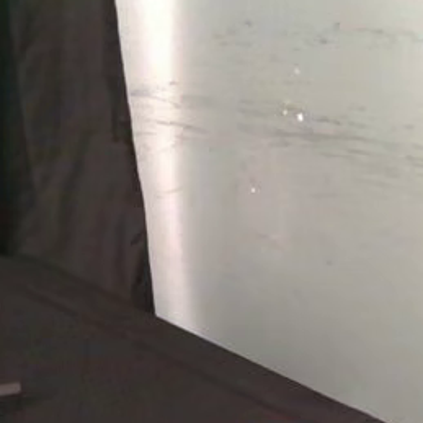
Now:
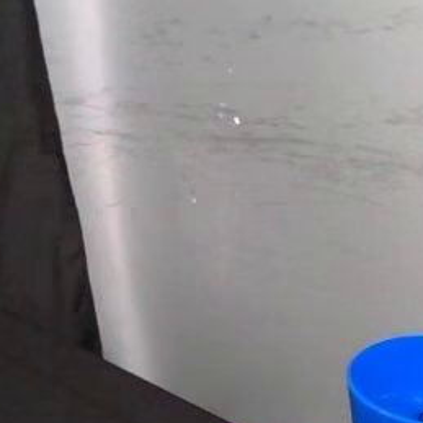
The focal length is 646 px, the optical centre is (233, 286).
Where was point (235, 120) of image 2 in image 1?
[299, 117]
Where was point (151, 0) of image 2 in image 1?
[223, 2]
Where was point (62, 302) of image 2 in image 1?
[124, 280]
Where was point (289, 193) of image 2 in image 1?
[347, 186]
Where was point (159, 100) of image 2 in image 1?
[225, 95]
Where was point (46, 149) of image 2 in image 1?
[117, 137]
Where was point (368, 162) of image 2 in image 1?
out of view
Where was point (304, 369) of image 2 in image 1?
[351, 350]
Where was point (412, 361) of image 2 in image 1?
out of view
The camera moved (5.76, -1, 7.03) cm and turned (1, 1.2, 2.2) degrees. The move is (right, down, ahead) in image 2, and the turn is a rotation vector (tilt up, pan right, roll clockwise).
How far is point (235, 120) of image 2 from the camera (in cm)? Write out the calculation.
Same point in image 1: (299, 117)
Lens distortion: small
Without the rotation = (299, 117) rotated by (-1, -1.2, -2.2) degrees = (279, 127)
Shift in x = 279 - 235 = 44 px
Pixels from centre = 279 - 233 = 46 px
Depth = (focal length · move right - pixels from centre · move ahead) / shift = (646 · 5.76 - 46 · 7.03) / 44 = (3720.96 - 323.38) / 44 = 3397.58 / 44 = 77.2 cm
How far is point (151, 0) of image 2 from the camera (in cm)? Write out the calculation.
Same point in image 1: (223, 2)
Lens distortion: small
Without the rotation = (223, 2) rotated by (-1, -1.2, -2.2) degrees = (199, 16)
Shift in x = 199 - 151 = 48 px
Pixels from centre = 199 - 233 = -34 px
Depth = (focal length · move right - pixels from centre · move ahead) / shift = (646 · 5.76 - (-34) · 7.03) / 48 = (3720.96 - (-239.02)) / 48 = 3959.98 / 48 = 82.5 cm
